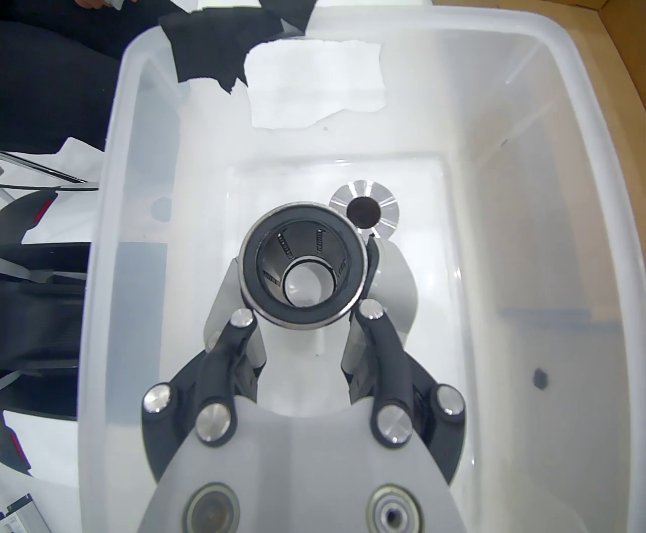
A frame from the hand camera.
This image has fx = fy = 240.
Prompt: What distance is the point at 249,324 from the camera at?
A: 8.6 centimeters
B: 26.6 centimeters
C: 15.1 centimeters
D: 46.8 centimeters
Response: A: 8.6 centimeters

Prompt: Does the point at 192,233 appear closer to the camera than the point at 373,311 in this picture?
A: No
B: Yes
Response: A: No

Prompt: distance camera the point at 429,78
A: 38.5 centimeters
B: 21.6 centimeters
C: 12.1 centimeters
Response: C: 12.1 centimeters

